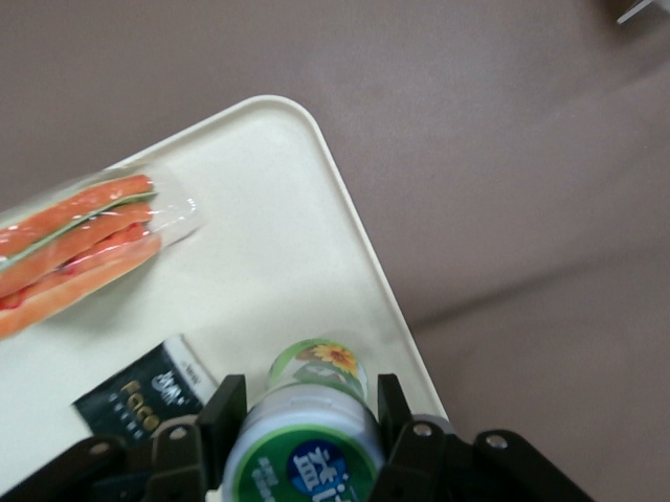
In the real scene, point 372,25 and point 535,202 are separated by fifteen centimetres, point to point.
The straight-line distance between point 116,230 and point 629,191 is thirty-one centimetres.
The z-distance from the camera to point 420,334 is twenty-six centimetres.
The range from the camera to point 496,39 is twenty-four centimetres.
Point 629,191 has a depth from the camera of twenty-four centimetres.
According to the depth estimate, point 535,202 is twenty-five centimetres from the camera.
